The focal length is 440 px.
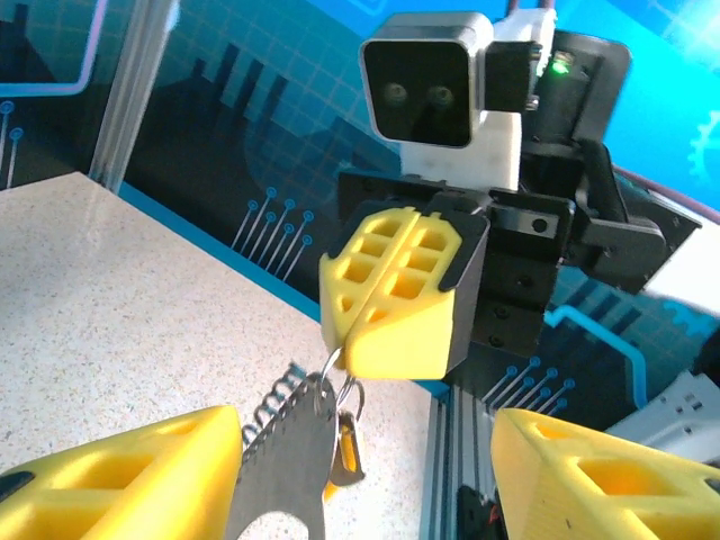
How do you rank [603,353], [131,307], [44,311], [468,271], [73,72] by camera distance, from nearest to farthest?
1. [468,271]
2. [44,311]
3. [131,307]
4. [73,72]
5. [603,353]

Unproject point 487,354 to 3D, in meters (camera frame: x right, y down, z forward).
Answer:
(0.224, 0.150, 0.768)

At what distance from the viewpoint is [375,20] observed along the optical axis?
603mm

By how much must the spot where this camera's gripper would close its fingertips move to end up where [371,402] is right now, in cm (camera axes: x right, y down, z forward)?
(1.7, 16.5, 56.3)

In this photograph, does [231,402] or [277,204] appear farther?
[277,204]

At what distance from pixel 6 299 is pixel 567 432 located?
585 mm

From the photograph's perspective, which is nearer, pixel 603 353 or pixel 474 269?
pixel 474 269

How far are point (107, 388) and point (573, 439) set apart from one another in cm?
50.0

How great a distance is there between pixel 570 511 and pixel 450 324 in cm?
8.2

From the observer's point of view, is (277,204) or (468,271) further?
(277,204)

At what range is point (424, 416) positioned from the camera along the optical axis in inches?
27.31

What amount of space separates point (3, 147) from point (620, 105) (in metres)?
0.819

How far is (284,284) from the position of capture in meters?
0.796

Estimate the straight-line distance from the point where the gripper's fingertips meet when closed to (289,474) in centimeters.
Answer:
6.7

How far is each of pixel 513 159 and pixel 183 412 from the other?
450 mm

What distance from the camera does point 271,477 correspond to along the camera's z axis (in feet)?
0.502

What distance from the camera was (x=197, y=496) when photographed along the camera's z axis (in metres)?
0.072

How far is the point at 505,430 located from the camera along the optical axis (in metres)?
0.086

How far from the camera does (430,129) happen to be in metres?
0.169

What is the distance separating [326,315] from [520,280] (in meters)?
0.086

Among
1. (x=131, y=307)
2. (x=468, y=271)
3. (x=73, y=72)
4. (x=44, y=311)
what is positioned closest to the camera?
(x=468, y=271)

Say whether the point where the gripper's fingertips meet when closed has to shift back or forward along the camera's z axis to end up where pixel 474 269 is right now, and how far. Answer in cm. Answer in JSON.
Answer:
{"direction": "forward", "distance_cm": 5.8}

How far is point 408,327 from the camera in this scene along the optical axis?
0.443ft

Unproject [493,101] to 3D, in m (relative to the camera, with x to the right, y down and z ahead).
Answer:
(0.048, -0.060, 0.157)

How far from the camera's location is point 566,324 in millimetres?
718

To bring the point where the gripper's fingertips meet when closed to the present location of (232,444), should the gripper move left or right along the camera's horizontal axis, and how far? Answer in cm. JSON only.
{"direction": "left", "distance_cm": 2.8}

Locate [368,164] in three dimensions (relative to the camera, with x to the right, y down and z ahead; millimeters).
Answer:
(13, -163, 685)
